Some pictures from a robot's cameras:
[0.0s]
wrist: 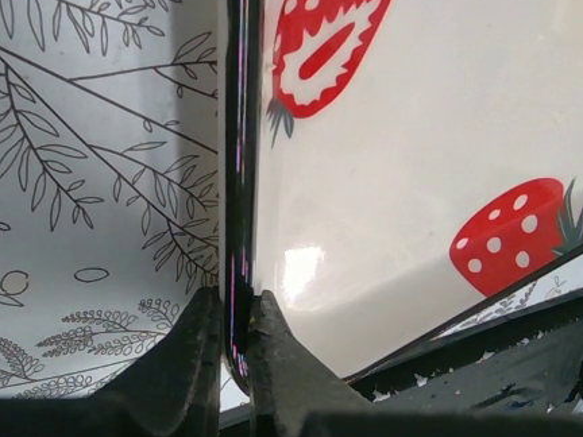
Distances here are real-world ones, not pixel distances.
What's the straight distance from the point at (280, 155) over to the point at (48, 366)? 2.9 inches.
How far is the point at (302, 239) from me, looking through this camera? 6.3 inches.
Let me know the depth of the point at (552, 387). 15.4 inches.
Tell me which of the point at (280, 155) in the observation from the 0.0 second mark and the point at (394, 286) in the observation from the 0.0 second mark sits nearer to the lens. The point at (280, 155) in the observation from the 0.0 second mark.
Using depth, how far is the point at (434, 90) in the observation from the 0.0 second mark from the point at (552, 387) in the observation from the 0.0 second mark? 11.9 inches.
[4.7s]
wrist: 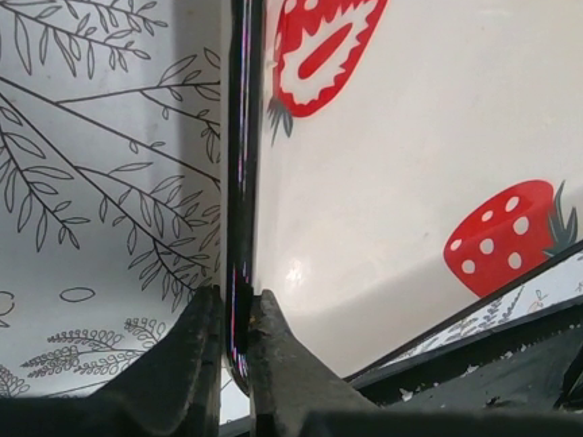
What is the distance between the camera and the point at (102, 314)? 5.2 inches.
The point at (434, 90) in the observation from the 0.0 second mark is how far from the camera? 6.4 inches.
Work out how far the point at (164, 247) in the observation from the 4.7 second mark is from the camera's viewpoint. 5.3 inches.
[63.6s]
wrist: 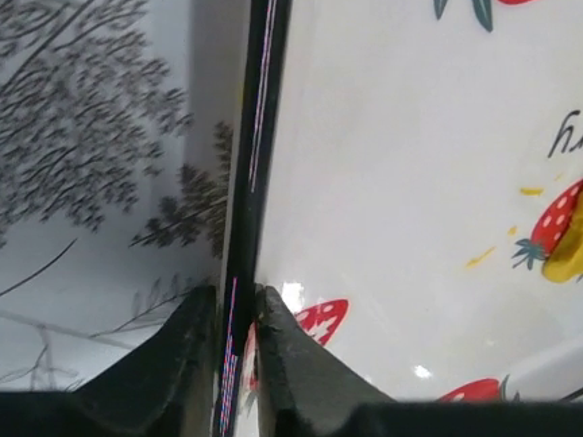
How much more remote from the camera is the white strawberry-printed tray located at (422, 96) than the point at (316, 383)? 2.5 inches.
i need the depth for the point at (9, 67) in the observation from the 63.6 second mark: 3.7 inches.
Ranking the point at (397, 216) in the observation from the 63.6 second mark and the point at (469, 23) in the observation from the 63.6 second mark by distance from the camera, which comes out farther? The point at (397, 216) in the observation from the 63.6 second mark.
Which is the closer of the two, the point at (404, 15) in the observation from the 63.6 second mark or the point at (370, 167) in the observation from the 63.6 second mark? The point at (404, 15) in the observation from the 63.6 second mark.
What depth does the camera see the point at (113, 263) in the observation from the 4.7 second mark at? 5.0 inches.
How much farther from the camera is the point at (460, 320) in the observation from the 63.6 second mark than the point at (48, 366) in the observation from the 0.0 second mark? 3.9 inches.
